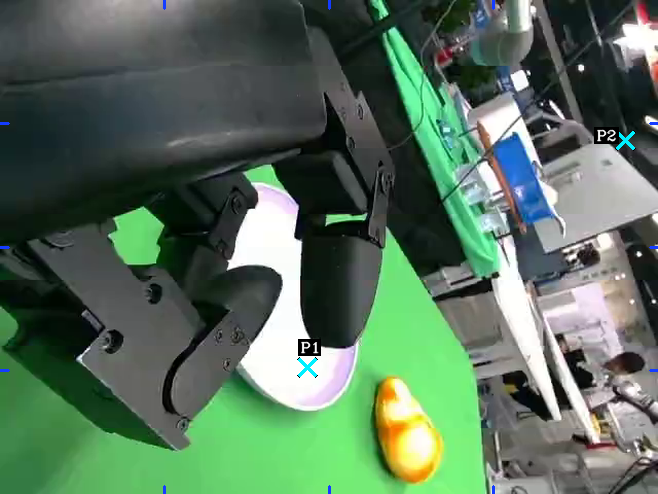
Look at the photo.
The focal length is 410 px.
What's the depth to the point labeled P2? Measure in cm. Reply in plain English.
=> From the viewpoint of this photo, the point labeled P2 is 434.1 centimetres away.
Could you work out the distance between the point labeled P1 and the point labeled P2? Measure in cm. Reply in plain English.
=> Straight-line distance, the point labeled P1 to the point labeled P2: 526.0 centimetres.
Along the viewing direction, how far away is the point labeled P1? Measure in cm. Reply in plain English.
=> Looking through the camera, the point labeled P1 is about 35.1 centimetres away.
